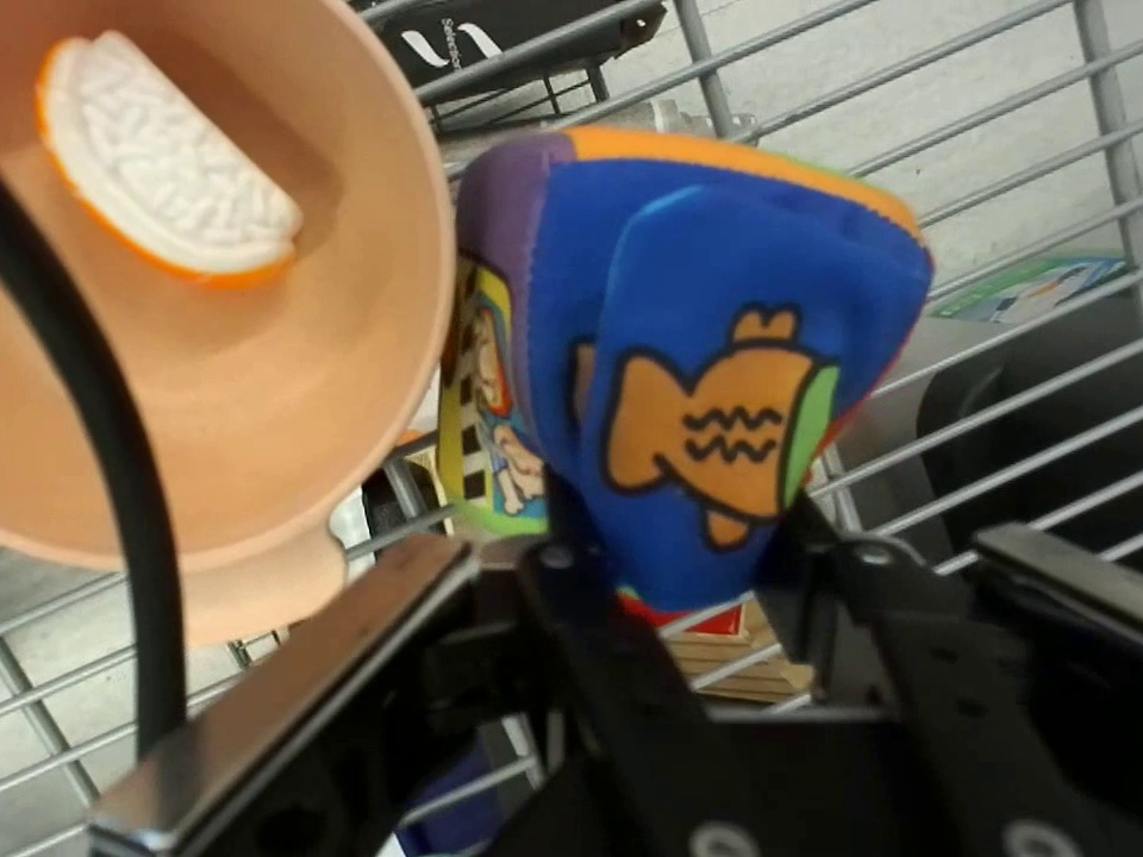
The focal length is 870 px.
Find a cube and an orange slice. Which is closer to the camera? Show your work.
Cube: pixel (759, 346), depth: about 12.8 cm
Orange slice: pixel (163, 156), depth: about 17.6 cm
Comparison: 12.8 < 17.6
Closer: cube
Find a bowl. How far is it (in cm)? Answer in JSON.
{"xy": [270, 393], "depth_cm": 21.1}
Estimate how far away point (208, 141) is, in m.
0.18
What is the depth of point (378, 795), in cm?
9.3
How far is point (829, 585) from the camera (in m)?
0.12
